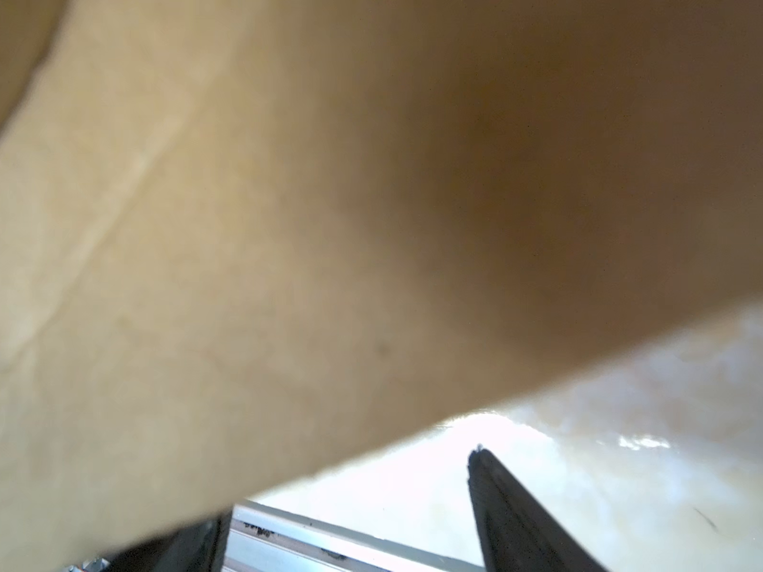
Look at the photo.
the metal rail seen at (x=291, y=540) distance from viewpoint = 0.223m
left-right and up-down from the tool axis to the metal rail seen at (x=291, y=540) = left 0.041m, then down 0.159m
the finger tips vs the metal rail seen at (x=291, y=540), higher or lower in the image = higher
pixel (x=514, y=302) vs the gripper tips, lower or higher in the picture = higher
